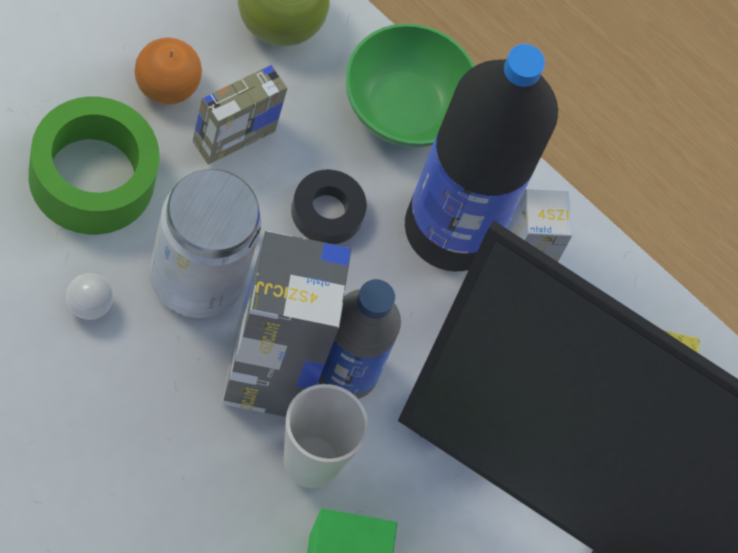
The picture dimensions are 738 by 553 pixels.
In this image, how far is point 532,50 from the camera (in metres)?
2.13

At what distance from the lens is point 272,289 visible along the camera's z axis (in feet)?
6.97

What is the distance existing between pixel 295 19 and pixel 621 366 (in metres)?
0.60

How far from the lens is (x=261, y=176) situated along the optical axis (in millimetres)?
2395

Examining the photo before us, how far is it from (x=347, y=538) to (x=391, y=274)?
0.28m

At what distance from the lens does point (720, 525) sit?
204.6cm

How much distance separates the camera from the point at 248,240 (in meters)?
2.22

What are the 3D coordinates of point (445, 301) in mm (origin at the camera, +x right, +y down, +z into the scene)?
(67, 22, 2374)

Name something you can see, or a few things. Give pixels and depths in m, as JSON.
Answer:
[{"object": "box", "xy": [286, 322], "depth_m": 2.127}, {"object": "cup", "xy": [322, 433], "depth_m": 2.289}]

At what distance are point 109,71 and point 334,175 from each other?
226mm

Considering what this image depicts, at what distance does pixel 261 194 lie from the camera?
7.835 ft

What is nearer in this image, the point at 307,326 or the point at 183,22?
the point at 307,326

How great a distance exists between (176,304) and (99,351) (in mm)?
77

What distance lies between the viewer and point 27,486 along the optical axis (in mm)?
2241

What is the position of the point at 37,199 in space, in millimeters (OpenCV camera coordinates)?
(-290, -68, 2340)

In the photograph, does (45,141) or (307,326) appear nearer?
(307,326)

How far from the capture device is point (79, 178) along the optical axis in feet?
7.76

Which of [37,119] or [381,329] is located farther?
[37,119]
